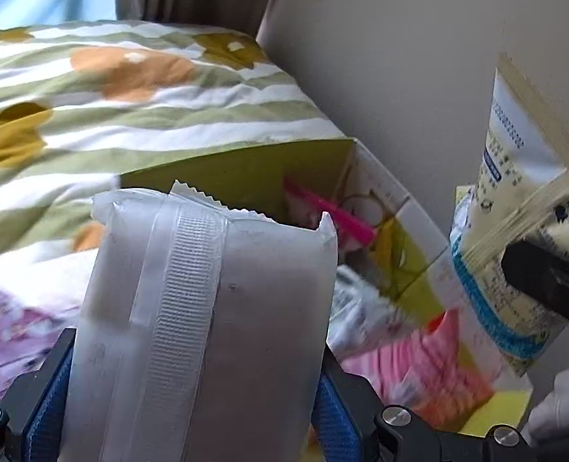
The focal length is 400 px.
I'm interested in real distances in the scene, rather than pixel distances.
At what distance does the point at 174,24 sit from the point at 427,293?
1192 millimetres

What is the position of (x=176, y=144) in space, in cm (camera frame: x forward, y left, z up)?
(78.8, 21.7, 17.9)

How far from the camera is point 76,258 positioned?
0.35 metres

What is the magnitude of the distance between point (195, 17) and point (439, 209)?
1.07 metres

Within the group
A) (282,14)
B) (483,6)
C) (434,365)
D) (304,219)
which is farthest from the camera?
(282,14)

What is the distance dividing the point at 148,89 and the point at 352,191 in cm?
64.0

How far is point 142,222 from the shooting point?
0.09 metres

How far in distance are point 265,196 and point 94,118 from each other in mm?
546

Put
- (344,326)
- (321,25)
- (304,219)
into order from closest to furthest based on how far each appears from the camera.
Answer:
1. (344,326)
2. (304,219)
3. (321,25)

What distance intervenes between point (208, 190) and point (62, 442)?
26.6 centimetres

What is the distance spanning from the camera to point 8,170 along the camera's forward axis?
22.16 inches

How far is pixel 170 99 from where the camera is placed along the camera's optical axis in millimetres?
861

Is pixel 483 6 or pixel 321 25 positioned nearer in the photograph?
pixel 483 6

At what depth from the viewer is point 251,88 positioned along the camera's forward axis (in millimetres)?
994

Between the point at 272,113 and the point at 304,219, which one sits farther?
the point at 272,113

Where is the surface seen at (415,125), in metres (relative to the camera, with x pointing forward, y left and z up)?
(0.970, -0.344, 0.262)

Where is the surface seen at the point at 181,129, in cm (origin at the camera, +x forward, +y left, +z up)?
(82.4, 21.4, 22.0)

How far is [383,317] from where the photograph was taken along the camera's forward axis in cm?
32.7

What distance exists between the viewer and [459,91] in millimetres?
846

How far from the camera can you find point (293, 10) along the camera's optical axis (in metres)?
1.24

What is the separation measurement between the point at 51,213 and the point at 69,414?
0.58 metres

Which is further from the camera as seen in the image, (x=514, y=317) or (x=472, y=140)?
(x=472, y=140)

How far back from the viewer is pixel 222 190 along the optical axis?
1.113ft
